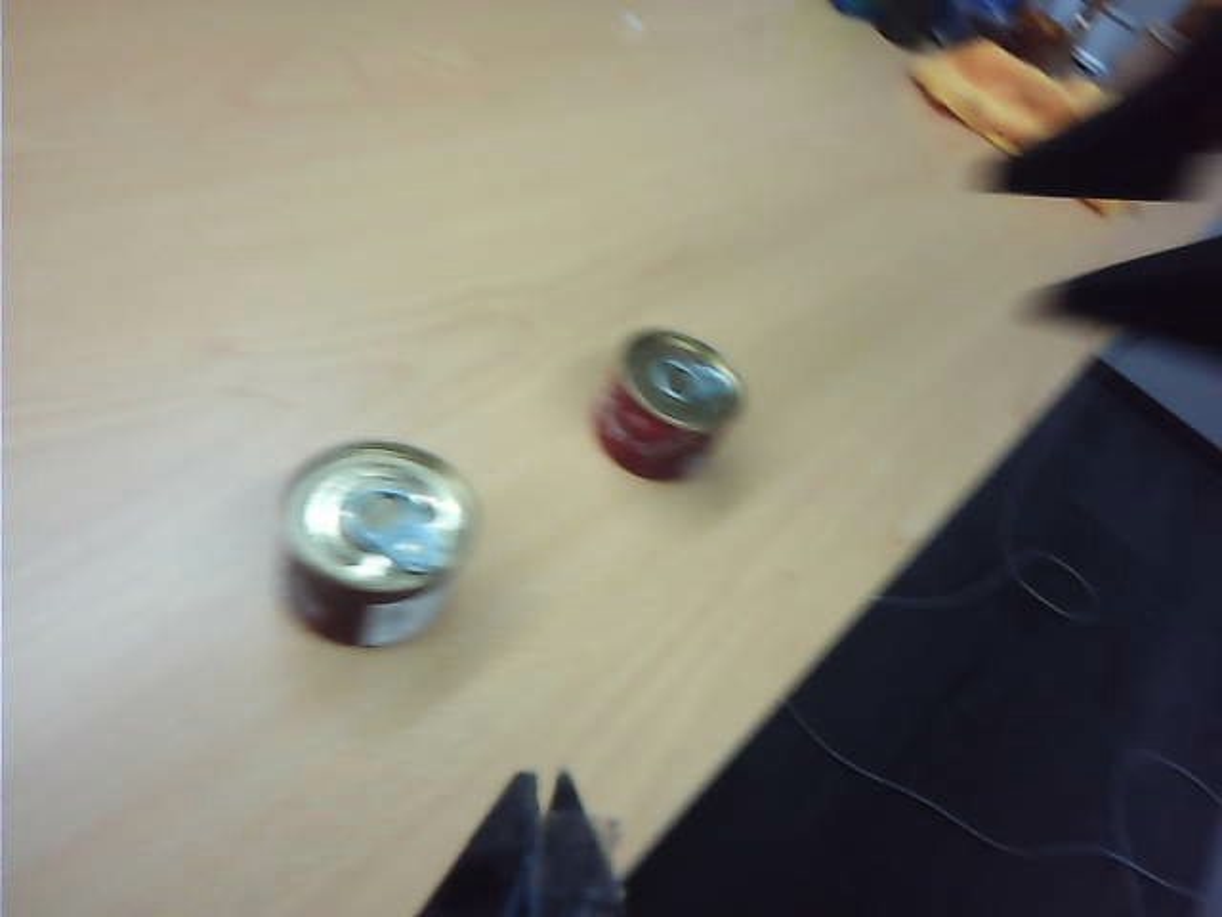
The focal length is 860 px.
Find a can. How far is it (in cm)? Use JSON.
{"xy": [379, 514], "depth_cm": 26.1}
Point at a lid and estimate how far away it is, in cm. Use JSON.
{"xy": [676, 373], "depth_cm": 35.4}
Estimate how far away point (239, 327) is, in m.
0.34
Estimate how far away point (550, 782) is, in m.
0.27
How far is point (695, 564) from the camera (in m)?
0.34
